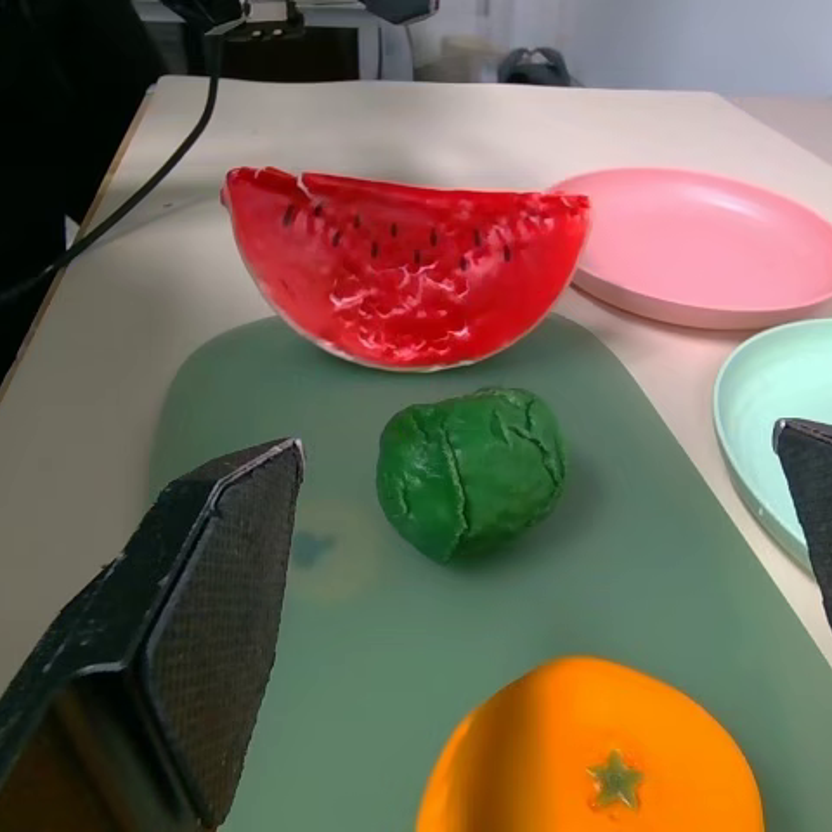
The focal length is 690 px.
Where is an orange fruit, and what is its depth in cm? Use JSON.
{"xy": [588, 746], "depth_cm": 14.3}
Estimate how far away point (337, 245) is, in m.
0.298
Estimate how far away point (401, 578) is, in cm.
23.3
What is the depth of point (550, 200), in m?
0.305
